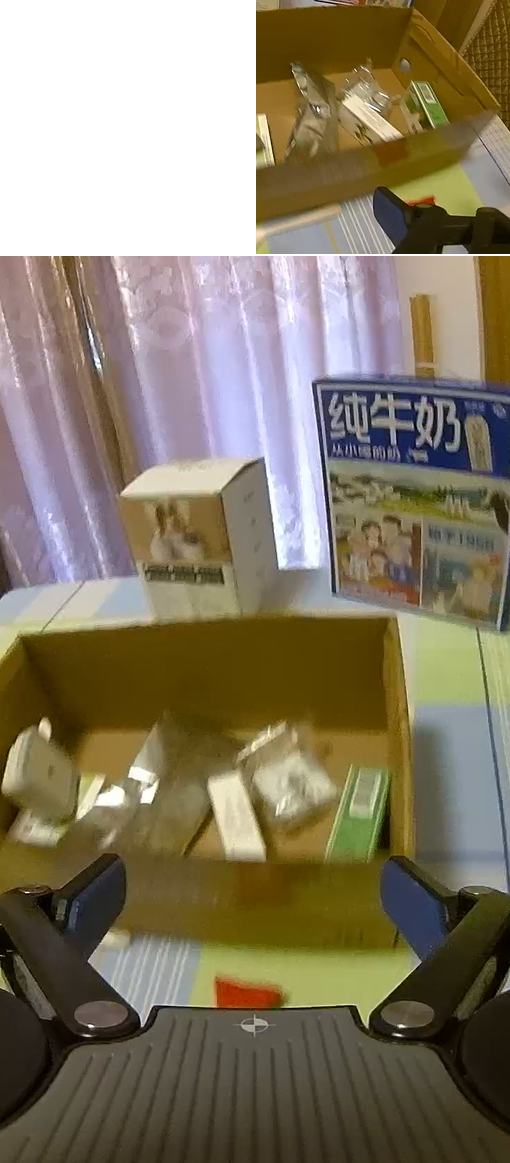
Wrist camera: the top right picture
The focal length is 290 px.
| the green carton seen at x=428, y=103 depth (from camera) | 0.410 metres |
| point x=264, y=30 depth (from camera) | 0.336 metres |
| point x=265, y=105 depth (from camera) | 0.383 metres |
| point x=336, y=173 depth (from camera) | 0.258 metres |
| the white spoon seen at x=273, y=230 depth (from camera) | 0.286 metres |
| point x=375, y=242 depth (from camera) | 0.320 metres |
